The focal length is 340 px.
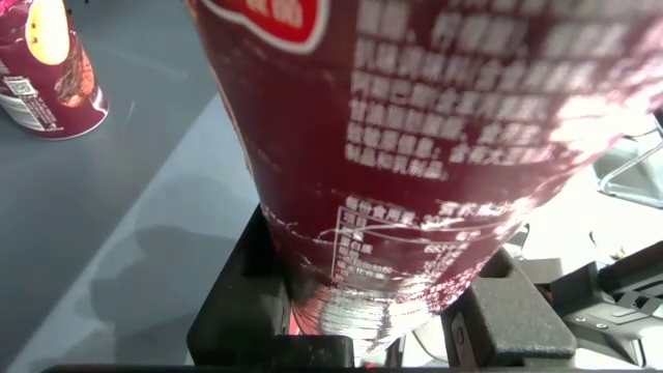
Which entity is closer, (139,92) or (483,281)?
(483,281)

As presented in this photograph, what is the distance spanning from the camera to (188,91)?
0.33 m

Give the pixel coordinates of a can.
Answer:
(47,73)

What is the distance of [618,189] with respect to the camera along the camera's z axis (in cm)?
62.1

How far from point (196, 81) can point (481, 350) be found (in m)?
0.34

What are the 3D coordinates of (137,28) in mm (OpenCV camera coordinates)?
(-203, -173, 361)

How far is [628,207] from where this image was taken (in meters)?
0.64

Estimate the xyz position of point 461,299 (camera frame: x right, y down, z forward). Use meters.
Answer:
(0.031, 0.026, 0.080)

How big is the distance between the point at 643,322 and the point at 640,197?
49.7 centimetres

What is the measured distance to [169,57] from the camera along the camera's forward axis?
13.66 inches

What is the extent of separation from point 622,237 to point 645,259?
0.48m

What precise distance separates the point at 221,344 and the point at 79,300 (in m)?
0.19

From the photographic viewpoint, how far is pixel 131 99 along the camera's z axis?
1.001ft

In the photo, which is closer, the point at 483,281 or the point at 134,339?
the point at 483,281

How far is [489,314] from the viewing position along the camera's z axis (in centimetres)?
7.3

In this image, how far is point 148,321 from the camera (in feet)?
0.68

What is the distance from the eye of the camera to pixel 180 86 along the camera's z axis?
0.33 m

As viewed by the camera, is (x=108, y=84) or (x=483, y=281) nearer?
(x=483, y=281)
